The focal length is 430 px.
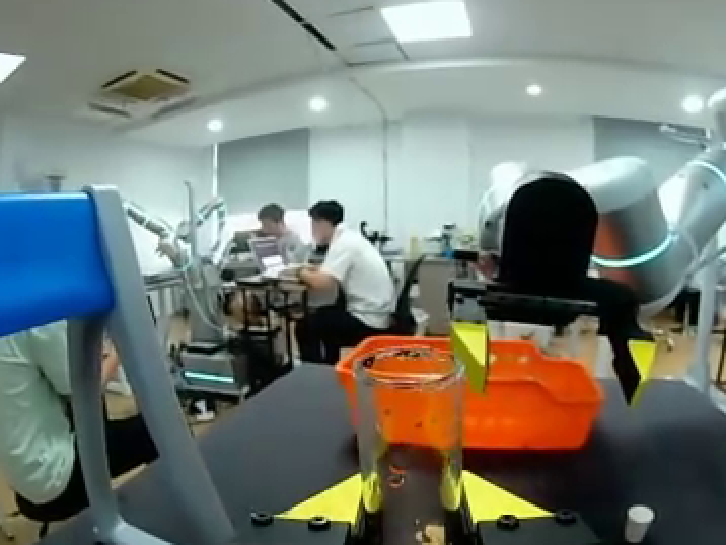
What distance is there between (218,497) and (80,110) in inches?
197.61

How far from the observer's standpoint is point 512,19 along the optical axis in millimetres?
2734

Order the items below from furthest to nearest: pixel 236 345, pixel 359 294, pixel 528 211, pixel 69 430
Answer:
pixel 236 345
pixel 359 294
pixel 69 430
pixel 528 211

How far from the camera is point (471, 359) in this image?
0.219 meters

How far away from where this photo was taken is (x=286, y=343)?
299.2 cm

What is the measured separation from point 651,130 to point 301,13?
4458 mm

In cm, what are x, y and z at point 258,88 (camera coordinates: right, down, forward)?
(-109.3, -189.2, 404.0)

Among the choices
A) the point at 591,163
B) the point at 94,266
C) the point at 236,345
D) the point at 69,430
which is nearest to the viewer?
the point at 94,266

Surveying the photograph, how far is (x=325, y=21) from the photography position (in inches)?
112.40

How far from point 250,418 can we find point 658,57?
416.4 cm

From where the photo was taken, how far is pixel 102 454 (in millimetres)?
261

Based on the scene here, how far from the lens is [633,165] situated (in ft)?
1.260

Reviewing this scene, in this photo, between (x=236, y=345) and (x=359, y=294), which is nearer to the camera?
(x=359, y=294)

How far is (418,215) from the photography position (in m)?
5.314

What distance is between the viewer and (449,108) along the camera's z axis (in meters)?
4.908

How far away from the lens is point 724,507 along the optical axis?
0.240 metres

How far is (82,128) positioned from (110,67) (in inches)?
58.21

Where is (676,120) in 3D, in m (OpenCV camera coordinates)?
(3.839, -2.064, 4.140)

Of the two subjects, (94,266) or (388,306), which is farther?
(388,306)

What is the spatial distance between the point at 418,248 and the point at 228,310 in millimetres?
1924

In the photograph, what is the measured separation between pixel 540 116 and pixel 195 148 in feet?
15.964

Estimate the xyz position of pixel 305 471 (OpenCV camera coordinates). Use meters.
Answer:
(-0.063, 0.201, 0.405)

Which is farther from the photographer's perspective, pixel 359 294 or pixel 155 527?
pixel 359 294
